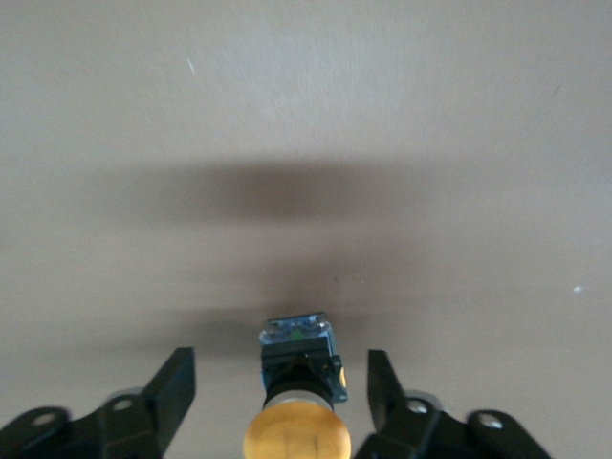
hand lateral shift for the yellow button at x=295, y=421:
0.6 cm right
